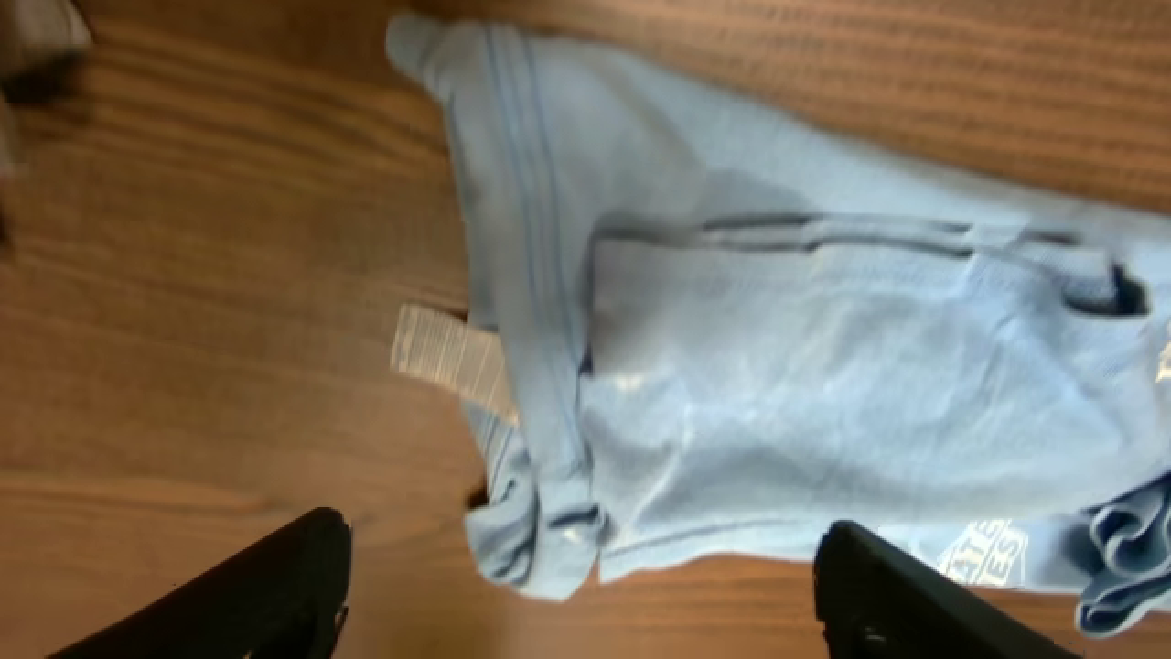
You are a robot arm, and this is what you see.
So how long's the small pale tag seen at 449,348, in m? roughly 0.040 meters
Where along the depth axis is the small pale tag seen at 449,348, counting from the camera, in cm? roughly 19.8 centimeters
